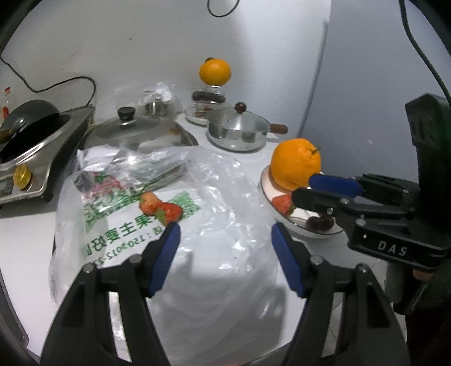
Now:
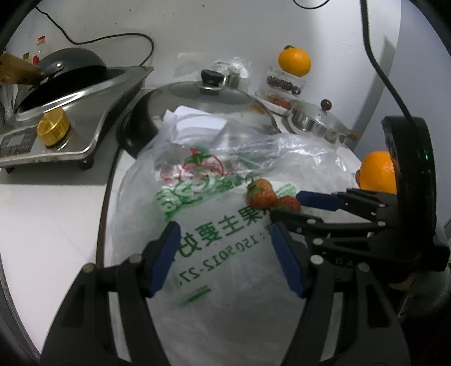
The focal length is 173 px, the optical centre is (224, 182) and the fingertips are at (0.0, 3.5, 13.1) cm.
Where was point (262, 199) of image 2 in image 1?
[145, 207]
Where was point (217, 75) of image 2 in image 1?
[129, 110]
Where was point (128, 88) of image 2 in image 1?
[70, 134]
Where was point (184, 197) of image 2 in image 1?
[97, 209]
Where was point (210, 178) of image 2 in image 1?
[114, 194]
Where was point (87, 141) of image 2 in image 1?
[41, 183]
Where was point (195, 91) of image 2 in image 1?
[115, 129]
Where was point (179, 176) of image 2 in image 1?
[94, 194]
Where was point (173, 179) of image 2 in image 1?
[91, 197]
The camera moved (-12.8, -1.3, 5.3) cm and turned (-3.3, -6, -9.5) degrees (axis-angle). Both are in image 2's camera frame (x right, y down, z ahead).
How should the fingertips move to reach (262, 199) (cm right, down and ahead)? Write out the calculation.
Match in image 1: (145, 207)
Lens distortion: too large to triangulate
Depth by eye ≈ 17.9 cm
Right of the camera = (x - centre x) * depth / focal length = (262 - 224) * 17.9 / 173 = 3.9 cm
Down from the camera = (y - centre y) * depth / focal length = (199 - 182) * 17.9 / 173 = 1.8 cm
From the fingertips = (right, down, depth) - fingertips = (3.9, 1.8, 17.9) - (0.0, 3.5, 13.1) = (3.9, -1.7, 4.8) cm
Is that point where the fingertips would close? no
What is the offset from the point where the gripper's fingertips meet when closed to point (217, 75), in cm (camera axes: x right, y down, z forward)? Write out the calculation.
Match in image 1: (129, 110)
Lens distortion: too large to triangulate
Depth by eye ≈ 25.8 cm
Right of the camera ≈ -1.3 cm
Down from the camera ≈ -18.6 cm
From the fingertips = (right, down, depth) - fingertips = (-1.3, -18.6, 25.8) - (0.0, 3.5, 13.1) = (-1.3, -22.1, 12.7) cm
Is that point where the fingertips would close? no
